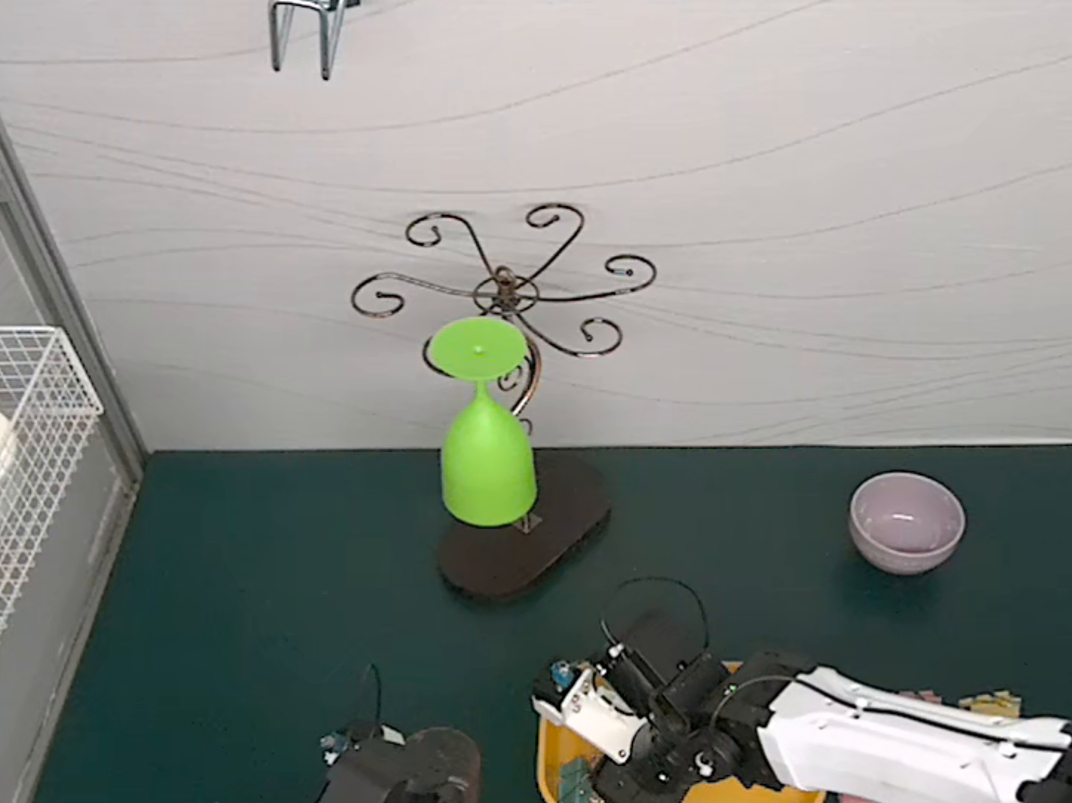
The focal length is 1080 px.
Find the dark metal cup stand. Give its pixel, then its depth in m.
(445, 279), 0.939 m
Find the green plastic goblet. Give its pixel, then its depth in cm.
(490, 464), 91.4 cm
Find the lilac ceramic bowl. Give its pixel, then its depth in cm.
(905, 523), 114.6 cm
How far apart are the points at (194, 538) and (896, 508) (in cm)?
74.7
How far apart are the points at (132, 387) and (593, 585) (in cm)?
53.9
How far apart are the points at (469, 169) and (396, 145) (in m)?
0.07
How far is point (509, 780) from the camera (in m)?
0.92
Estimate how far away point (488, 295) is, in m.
0.93
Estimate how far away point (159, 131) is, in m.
0.96
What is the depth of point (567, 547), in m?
1.14
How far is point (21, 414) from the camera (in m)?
0.71
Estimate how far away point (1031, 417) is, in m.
1.24
